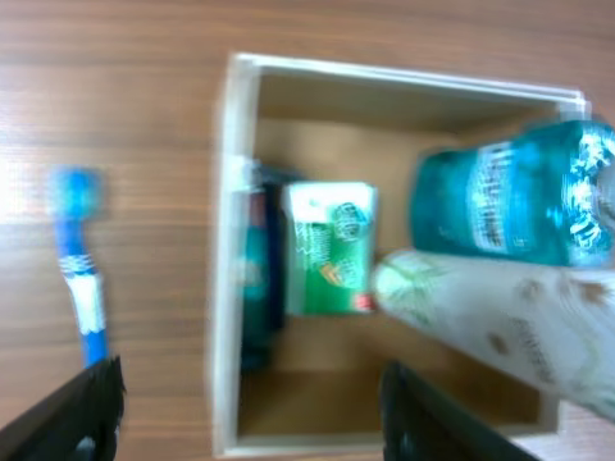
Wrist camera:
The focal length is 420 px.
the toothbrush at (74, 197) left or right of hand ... Left.
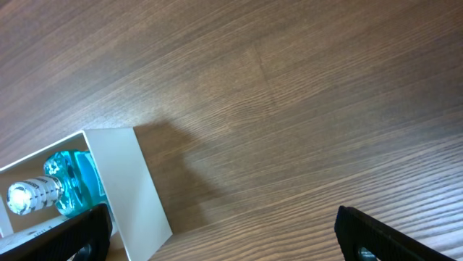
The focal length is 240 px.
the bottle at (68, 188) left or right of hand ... Left.
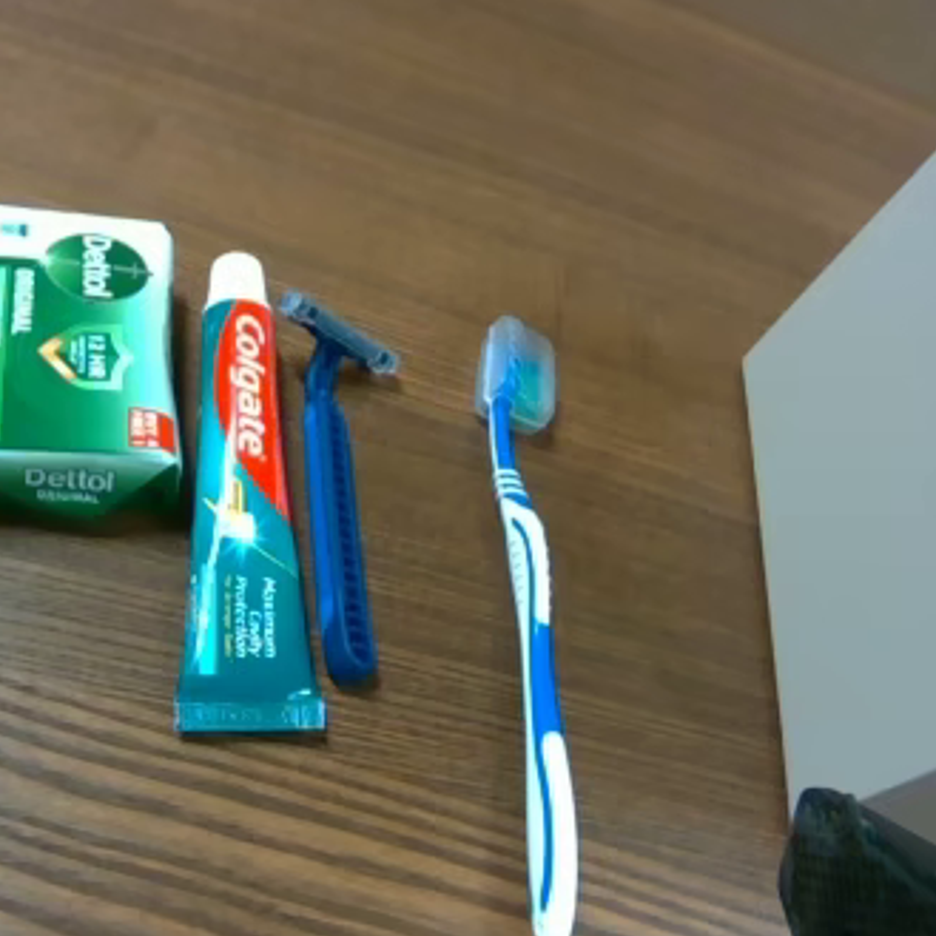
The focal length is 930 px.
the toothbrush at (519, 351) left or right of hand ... Right.
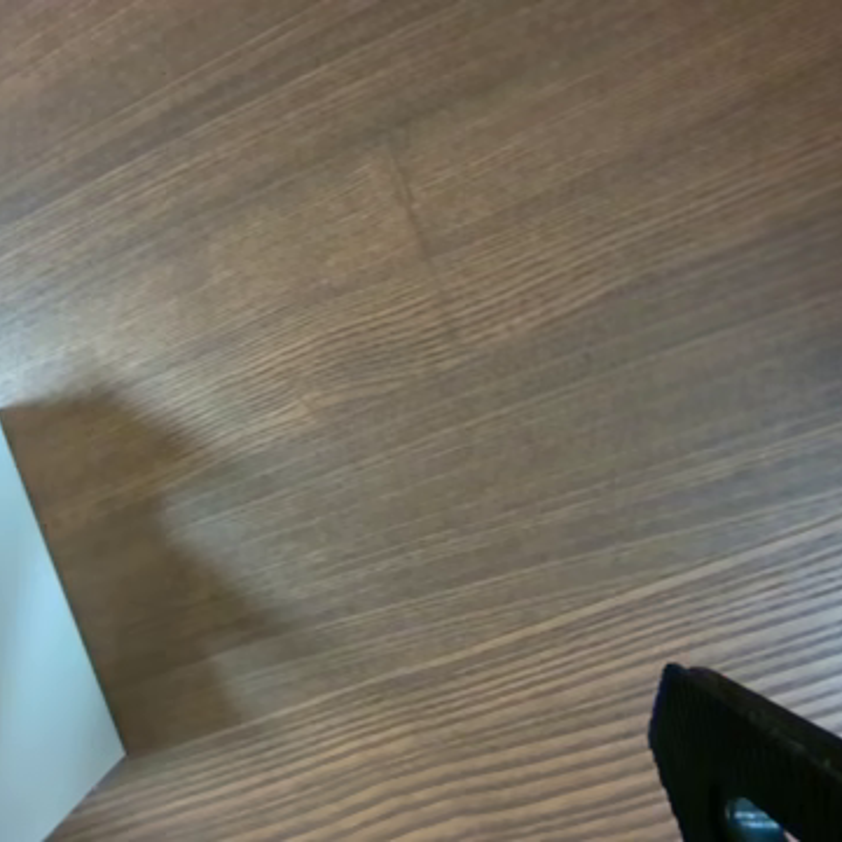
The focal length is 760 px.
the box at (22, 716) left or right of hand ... Left.
